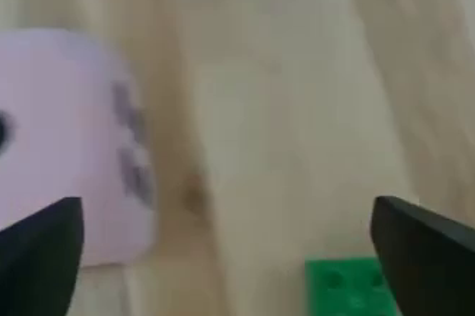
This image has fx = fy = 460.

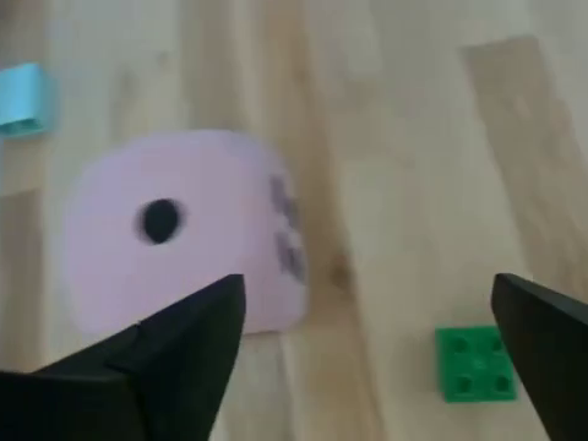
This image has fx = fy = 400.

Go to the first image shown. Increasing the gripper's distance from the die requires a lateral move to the right.
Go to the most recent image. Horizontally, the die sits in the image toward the left.
